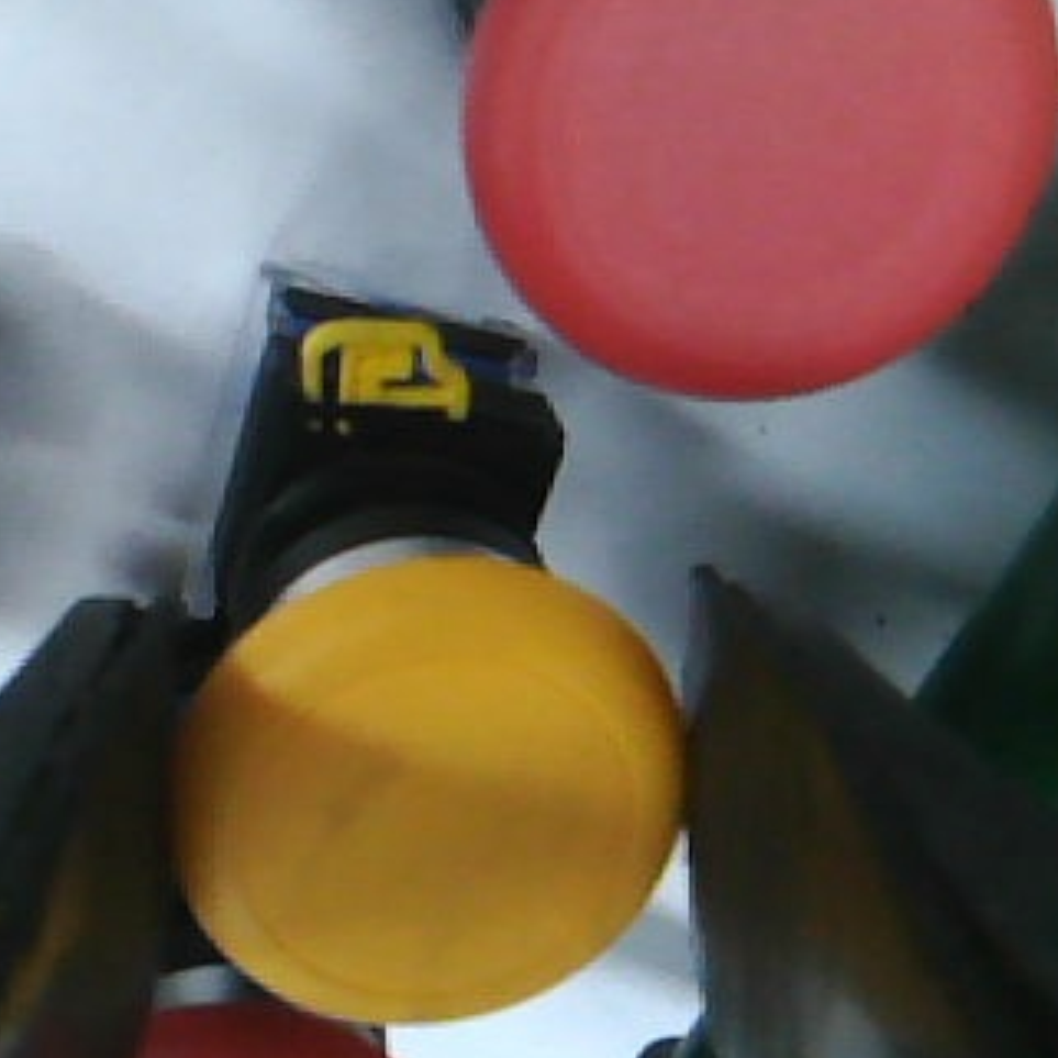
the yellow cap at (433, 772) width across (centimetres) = 3.7
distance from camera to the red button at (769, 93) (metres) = 0.101
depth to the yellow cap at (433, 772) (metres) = 0.116
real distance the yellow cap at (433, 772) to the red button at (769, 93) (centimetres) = 5.3
